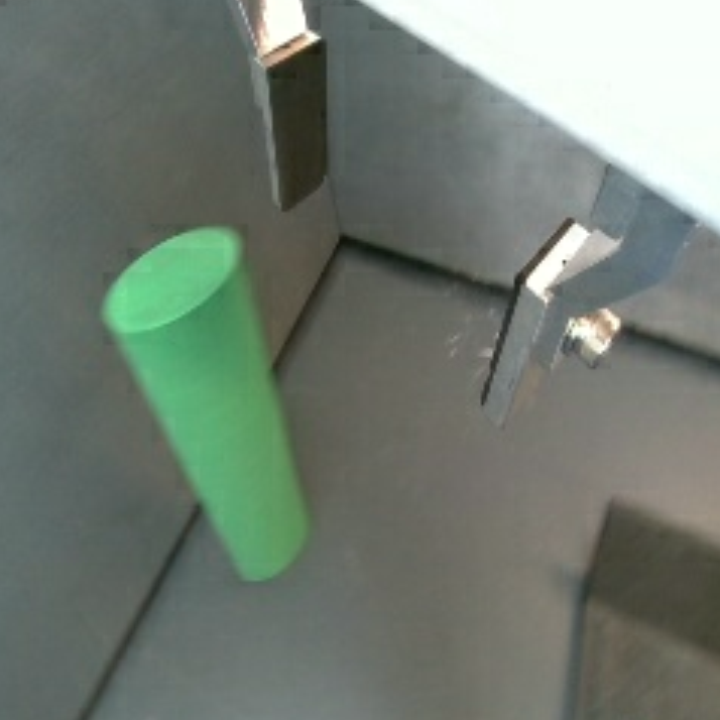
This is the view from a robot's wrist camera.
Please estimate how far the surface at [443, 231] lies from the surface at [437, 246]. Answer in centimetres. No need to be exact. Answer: About 1 centimetre apart.
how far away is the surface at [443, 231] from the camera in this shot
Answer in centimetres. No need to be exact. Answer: 35 centimetres or so.
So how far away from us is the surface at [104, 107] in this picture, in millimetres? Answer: It's 271 millimetres away.
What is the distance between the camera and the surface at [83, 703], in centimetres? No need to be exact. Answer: It's roughly 22 centimetres from the lens.
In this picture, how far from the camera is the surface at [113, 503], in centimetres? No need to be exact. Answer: About 24 centimetres from the camera.
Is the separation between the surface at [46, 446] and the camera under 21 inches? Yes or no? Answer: yes
